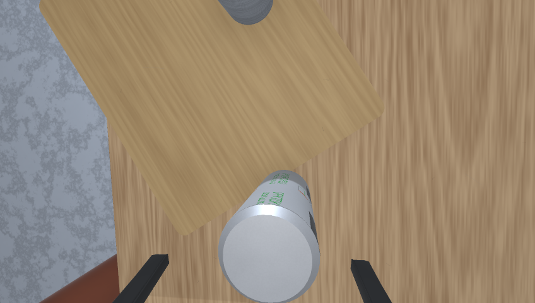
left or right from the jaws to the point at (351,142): Right.
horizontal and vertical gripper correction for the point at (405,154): 13 cm to the right, 2 cm up.
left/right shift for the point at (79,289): 31 cm to the left.
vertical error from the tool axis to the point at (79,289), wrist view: 24 cm down.
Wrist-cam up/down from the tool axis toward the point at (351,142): Up.
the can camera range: 11 cm.
